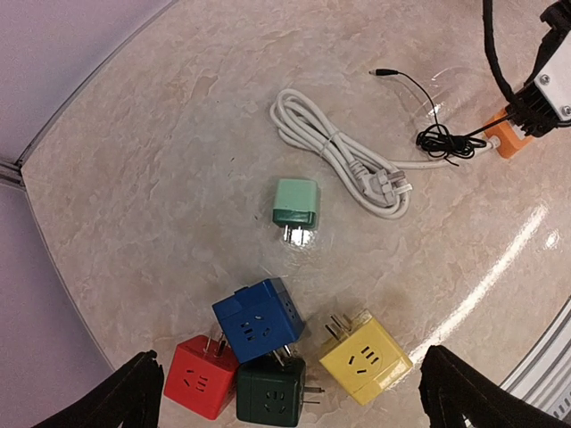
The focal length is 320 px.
If the red cube seen at (201, 379) had been mistakenly moved to exactly where the plug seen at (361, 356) is, which way would it need to go back in the image, right or left? Return JSON. -> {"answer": "left"}
Which would a vertical shutter slit moving right-to-left across the frame expose last, the plug or the red cube seen at (201, 379)? Return JSON. -> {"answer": "the red cube"}
